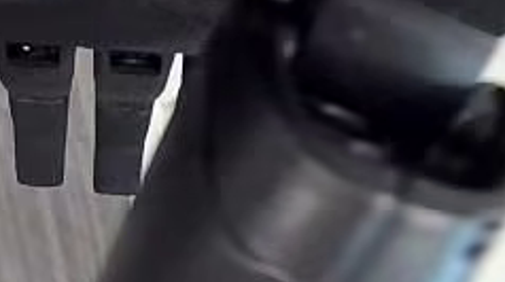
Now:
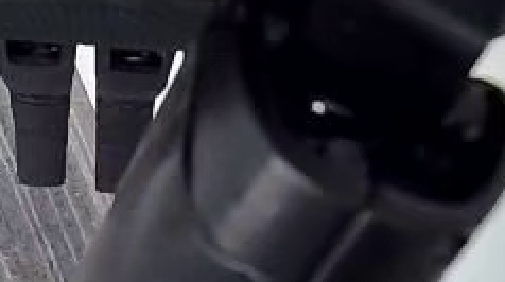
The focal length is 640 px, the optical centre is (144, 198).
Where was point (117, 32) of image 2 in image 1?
on the gripper
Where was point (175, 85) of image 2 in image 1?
on the gripper
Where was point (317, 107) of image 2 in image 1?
on the gripper
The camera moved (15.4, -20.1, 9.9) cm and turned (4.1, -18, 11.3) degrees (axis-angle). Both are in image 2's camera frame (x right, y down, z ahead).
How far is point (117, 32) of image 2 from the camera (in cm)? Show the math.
Same point in image 1: it moves with the camera, so can't triangulate
Estimated depth ≈ 7.3 cm
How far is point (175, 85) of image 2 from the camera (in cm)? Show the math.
Same point in image 1: it moves with the camera, so can't triangulate
Estimated depth ≈ 5.3 cm
